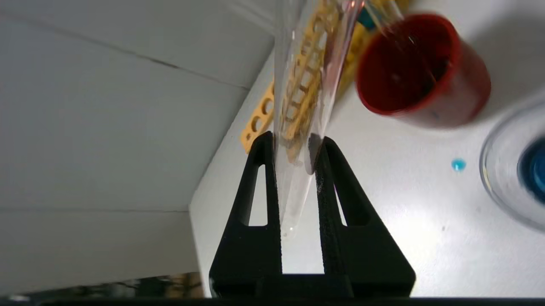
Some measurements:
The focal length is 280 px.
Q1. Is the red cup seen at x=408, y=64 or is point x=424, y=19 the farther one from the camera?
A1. The red cup seen at x=408, y=64, it's more distant.

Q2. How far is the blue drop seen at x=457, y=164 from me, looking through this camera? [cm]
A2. Roughly 25.4 cm from the viewpoint.

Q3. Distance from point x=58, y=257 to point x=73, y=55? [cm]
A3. It's about 58.4 cm.

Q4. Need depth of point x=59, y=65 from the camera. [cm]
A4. The depth is 43.7 cm.

